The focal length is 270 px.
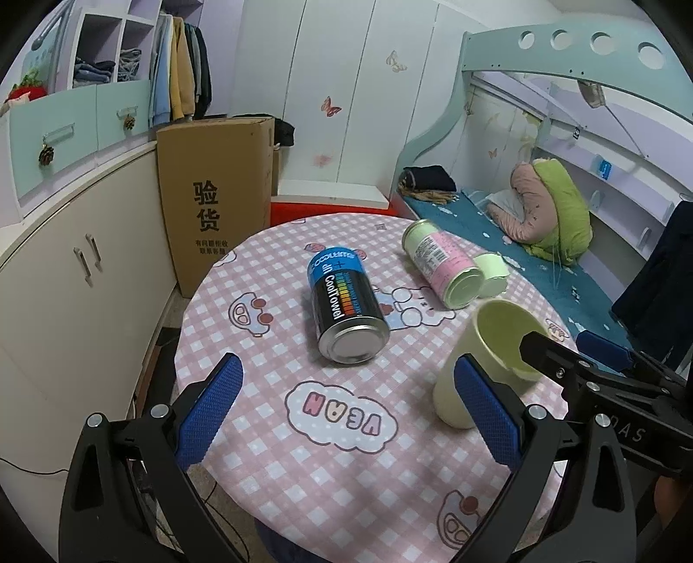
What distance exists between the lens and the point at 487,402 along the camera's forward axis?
7.9cm

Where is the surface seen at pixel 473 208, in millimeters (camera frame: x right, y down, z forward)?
(871, -504, 1641)

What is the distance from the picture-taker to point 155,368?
886 mm

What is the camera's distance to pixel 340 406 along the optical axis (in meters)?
0.216

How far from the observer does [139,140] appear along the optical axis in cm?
74.2

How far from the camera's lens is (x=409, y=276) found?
0.388 m

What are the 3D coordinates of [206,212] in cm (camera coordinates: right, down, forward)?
(-56.9, -28.3, 95.8)

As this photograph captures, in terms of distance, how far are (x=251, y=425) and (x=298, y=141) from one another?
1.650 m

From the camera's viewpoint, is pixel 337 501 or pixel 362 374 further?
pixel 362 374

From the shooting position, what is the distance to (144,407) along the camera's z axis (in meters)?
0.735

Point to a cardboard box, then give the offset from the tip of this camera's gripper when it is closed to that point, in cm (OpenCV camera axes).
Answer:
[216,195], offset (-50.8, -37.3, 79.1)

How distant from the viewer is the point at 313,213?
140.6 centimetres

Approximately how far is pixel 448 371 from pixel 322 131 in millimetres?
1639

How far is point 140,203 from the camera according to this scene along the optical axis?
74.3cm

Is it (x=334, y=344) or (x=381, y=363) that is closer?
(x=334, y=344)

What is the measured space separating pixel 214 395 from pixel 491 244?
1.428m

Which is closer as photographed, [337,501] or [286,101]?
[337,501]

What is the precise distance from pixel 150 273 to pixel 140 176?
40.4 cm
